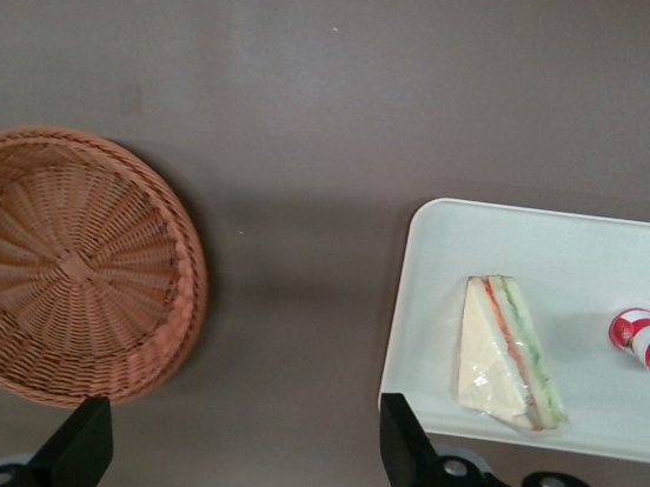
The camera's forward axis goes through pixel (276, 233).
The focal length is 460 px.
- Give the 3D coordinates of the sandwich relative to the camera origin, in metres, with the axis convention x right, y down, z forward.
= (0.209, 0.137, 0.417)
